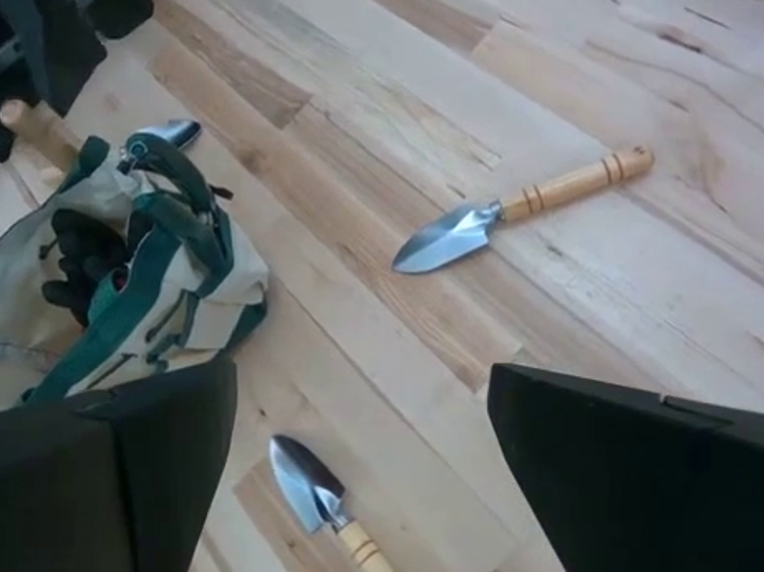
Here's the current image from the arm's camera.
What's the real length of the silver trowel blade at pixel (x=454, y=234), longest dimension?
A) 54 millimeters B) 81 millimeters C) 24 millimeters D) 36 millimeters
B
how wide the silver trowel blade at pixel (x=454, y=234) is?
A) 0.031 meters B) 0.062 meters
A
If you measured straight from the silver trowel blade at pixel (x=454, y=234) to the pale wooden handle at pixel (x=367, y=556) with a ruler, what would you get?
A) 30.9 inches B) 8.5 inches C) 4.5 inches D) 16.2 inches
B
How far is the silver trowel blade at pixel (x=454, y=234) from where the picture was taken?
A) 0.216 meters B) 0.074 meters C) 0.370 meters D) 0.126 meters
C
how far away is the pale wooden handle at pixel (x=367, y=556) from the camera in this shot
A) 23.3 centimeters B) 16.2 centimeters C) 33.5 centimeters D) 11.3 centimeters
C
